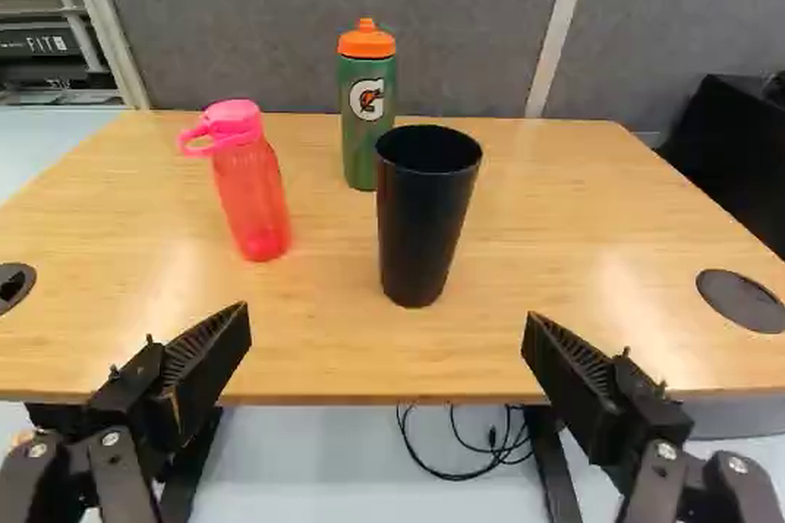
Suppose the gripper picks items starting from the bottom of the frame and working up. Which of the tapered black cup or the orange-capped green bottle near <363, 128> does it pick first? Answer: the tapered black cup
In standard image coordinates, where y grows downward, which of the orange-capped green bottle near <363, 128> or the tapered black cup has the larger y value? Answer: the tapered black cup
